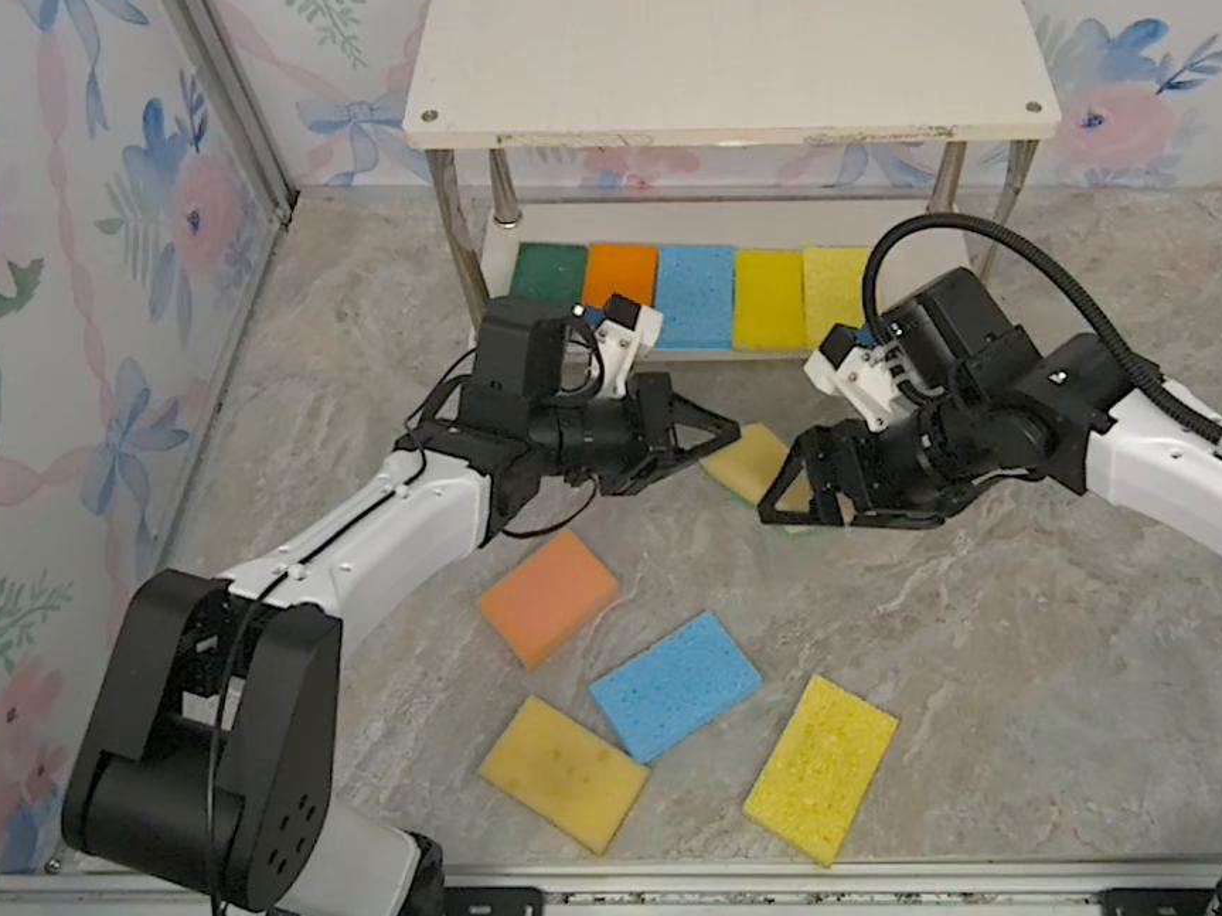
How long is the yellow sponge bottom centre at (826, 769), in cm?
11.4
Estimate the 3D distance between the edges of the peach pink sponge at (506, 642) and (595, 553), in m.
0.103
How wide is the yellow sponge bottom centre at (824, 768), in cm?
7.9
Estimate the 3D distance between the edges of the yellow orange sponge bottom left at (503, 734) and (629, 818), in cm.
11.8
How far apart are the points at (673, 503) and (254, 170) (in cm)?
62.9
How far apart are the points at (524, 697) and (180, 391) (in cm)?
49.6
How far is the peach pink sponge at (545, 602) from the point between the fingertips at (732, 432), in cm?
23.2
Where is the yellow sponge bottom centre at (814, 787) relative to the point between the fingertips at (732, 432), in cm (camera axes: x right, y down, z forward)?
6.3, 27.0, -2.8
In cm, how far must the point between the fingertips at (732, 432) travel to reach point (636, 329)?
11.3
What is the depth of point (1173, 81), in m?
1.155
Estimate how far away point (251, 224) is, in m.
1.223
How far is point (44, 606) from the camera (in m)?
0.843
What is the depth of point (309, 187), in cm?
126.3
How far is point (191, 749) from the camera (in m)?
0.463
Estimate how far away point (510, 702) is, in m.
0.868
